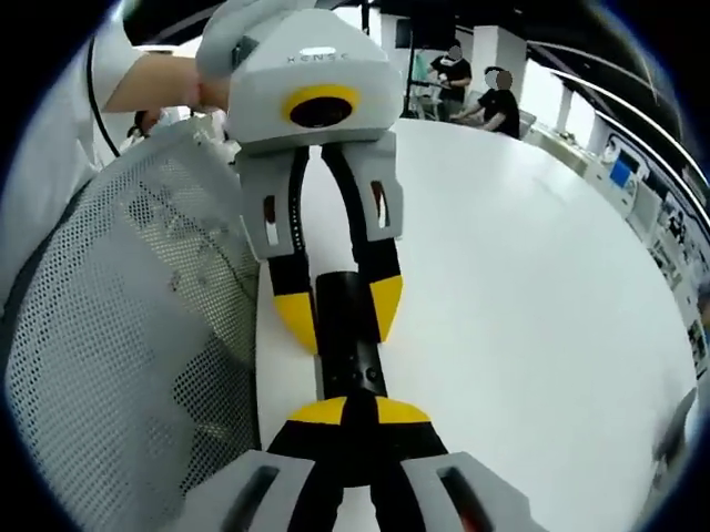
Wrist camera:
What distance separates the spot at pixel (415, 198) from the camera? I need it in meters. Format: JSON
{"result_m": 0.285}
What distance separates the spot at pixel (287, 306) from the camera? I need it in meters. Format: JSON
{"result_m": 0.135}
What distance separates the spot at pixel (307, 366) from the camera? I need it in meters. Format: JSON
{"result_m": 0.152}
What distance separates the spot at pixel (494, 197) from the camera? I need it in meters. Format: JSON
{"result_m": 0.306}
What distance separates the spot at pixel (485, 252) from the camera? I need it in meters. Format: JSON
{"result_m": 0.225}
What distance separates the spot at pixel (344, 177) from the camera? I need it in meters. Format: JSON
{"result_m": 0.124}
